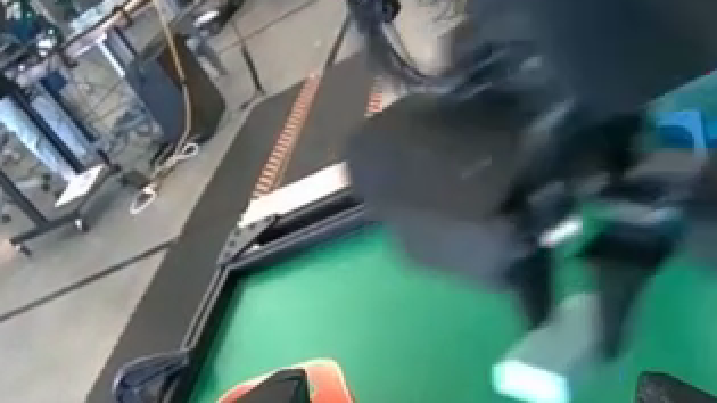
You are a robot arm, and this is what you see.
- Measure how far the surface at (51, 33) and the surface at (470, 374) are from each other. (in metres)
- 4.904 m
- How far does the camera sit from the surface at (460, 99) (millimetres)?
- 238 mm
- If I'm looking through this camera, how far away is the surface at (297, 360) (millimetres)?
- 581 mm
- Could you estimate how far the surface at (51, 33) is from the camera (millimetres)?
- 4804 mm
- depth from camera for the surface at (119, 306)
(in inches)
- 134.1 in
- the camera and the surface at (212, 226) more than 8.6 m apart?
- No
